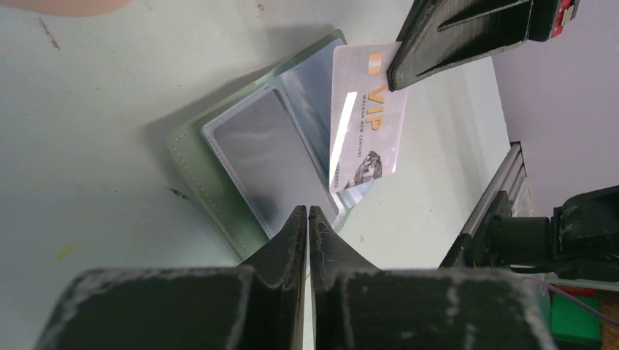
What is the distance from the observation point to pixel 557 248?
1.162ft

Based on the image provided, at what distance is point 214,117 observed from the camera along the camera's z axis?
144mm

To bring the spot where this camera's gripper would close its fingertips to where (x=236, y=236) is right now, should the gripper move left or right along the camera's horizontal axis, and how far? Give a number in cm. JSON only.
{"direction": "left", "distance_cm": 3.4}

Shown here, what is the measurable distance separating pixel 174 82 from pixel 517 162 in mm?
661

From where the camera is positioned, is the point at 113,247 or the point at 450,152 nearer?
the point at 113,247

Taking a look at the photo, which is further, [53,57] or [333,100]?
[333,100]

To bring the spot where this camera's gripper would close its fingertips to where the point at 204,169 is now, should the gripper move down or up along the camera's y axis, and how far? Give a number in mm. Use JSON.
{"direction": "up", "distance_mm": 21}

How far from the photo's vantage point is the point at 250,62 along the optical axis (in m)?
0.168

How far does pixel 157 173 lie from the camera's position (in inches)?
5.02

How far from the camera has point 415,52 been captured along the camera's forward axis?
168mm

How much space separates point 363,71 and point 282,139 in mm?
56

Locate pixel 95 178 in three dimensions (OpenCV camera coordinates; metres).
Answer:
(-0.078, 0.001, 0.112)

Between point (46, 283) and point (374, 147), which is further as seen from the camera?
point (374, 147)

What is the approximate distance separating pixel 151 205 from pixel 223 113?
5.2cm

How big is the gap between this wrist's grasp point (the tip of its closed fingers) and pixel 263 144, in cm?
4.3

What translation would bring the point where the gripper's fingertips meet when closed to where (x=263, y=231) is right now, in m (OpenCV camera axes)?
(-0.022, 0.010, 0.009)

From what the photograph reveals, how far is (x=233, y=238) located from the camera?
147 millimetres

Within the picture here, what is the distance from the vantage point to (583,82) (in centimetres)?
54.2

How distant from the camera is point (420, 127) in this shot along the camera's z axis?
1.020ft

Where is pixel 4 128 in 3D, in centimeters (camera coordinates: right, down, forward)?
(-9.5, -1.5, 9.7)

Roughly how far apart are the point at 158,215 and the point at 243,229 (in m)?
0.040

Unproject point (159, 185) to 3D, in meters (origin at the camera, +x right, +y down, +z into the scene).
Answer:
(-0.062, 0.004, 0.128)

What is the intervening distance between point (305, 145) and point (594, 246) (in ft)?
1.122

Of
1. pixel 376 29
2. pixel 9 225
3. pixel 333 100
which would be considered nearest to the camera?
pixel 9 225

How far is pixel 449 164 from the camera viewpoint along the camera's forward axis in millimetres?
356

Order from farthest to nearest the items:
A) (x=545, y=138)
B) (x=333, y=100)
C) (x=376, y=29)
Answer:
(x=545, y=138) → (x=376, y=29) → (x=333, y=100)

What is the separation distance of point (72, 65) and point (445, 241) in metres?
0.331
